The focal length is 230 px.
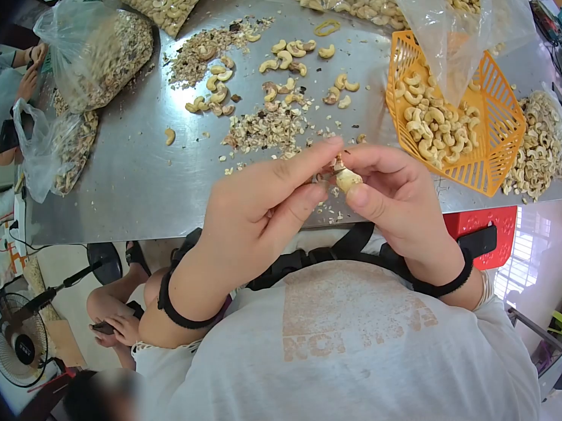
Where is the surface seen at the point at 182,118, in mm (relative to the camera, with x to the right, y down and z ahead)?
(-146, -133, 298)

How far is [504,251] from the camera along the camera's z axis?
19.07 inches

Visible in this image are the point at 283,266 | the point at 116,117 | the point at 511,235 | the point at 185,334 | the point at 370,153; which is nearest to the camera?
the point at 370,153

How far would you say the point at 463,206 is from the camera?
277mm

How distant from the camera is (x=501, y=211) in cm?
47.2

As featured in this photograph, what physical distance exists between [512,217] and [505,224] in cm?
4.8

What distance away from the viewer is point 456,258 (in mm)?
163

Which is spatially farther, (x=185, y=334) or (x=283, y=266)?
(x=283, y=266)

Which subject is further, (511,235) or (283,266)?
(511,235)

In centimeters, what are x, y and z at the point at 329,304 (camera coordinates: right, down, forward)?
(3.8, 7.7, 17.5)

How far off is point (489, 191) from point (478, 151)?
0.283ft

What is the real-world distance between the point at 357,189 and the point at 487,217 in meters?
0.659

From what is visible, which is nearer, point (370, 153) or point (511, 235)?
point (370, 153)

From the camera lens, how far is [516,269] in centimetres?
449.9

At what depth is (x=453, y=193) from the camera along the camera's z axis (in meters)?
0.277

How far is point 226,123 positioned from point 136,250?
3.532 feet

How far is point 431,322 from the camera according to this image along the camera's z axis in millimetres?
128

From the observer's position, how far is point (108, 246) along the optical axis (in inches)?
41.30

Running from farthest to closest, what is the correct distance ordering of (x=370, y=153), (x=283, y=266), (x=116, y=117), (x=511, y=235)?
(x=511, y=235) → (x=116, y=117) → (x=283, y=266) → (x=370, y=153)

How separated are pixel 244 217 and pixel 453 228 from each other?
1.973 feet

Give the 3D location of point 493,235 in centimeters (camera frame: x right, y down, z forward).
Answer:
(62.5, 7.2, 46.9)

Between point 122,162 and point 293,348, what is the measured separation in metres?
0.367

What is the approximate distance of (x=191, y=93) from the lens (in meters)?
0.293
